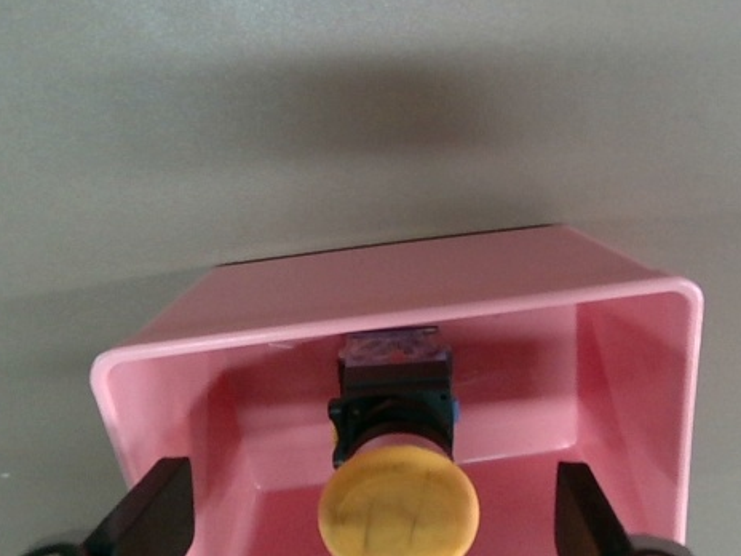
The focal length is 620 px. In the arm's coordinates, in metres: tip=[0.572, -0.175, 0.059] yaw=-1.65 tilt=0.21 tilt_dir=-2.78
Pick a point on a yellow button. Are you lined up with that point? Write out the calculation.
Yellow button: at (400, 510)
Going straight down, the gripper lands at: (380, 476)
Offset right in the picture ≈ 0.004 m
Offset up in the picture ≈ 0.004 m
Picture right, in the arm's axes = (cos(yaw), sin(yaw)) = (cos(-1.65), sin(-1.65)) = (-0.079, -0.997)
Picture up, in the arm's axes = (-sin(yaw), cos(yaw)) = (0.997, -0.079)
Move = offset right * picture right + offset up * picture up = 0.004 * (-0.079, -0.997) + 0.004 * (0.997, -0.079) = (0.004, -0.004) m
New position = tip + move = (0.572, -0.175) + (0.004, -0.004) = (0.576, -0.179) m
Distance to move = sqrt(0.004^2 + (-0.004)^2) = 0.006 m
Lined up (within 0.02 m)? 0.006 < 0.02, so yes
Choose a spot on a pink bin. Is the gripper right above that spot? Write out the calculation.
Pink bin: at (658, 345)
Going straight down, the gripper lands at: (380, 476)
Offset right in the picture ≈ 0.076 m
Offset up in the picture ≈ 0.031 m
Picture right, in the arm's axes = (cos(yaw), sin(yaw)) = (cos(-1.65), sin(-1.65)) = (-0.079, -0.997)
Picture up, in the arm's axes = (-sin(yaw), cos(yaw)) = (0.997, -0.079)
Move = offset right * picture right + offset up * picture up = 0.076 * (-0.079, -0.997) + 0.031 * (0.997, -0.079) = (0.025, -0.078) m
New position = tip + move = (0.572, -0.175) + (0.025, -0.078) = (0.597, -0.253) m
Distance to move = sqrt(0.025^2 + (-0.078)^2) = 0.082 m
Lined up (within 0.02 m)? 0.082 >= 0.02, so no
